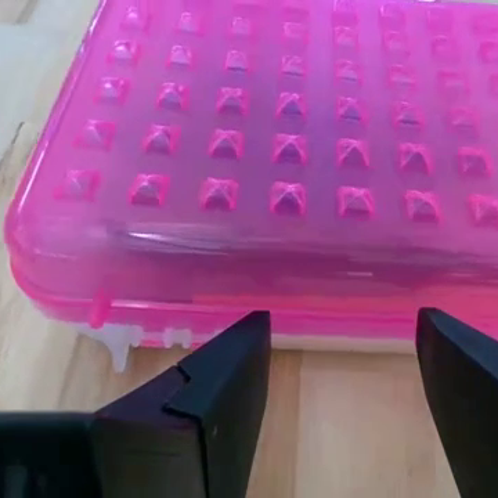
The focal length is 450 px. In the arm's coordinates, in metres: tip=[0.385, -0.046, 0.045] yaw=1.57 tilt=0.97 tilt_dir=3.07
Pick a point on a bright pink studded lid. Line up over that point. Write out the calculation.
Bright pink studded lid: at (372, 152)
Spot straight below the gripper: (341, 348)
Error right in the image ~ 0.006 m
Error up in the image ~ 0.044 m
Image right, in the arm's axes = (cos(yaw), sin(yaw)) = (cos(1.57), sin(1.57)) = (0.001, 1.000)
Image up, in the arm's axes = (-sin(yaw), cos(yaw)) = (-1.000, 0.001)
Move = error right * image right + error up * image up = 0.006 * (0.001, 1.000) + 0.044 * (-1.000, 0.001) = (-0.044, 0.006) m
Target = tip + move = (0.385, -0.046) + (-0.044, 0.006) = (0.341, -0.040) m
Distance to move = sqrt((-0.044)**2 + 0.006**2) = 0.044 m
Already lined up (within 0.02 m)? 0.044 >= 0.02, so no
